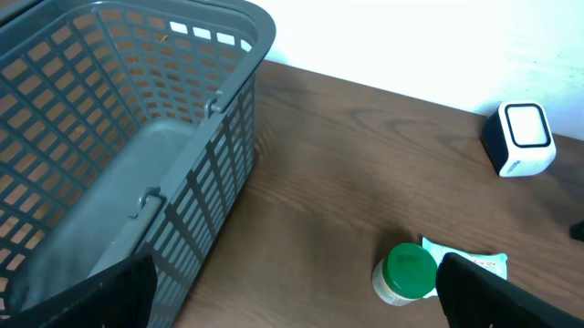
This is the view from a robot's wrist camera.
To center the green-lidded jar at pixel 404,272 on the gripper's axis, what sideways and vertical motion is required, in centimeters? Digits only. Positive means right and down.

14.0, 21.6

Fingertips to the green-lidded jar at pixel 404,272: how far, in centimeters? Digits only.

32.8

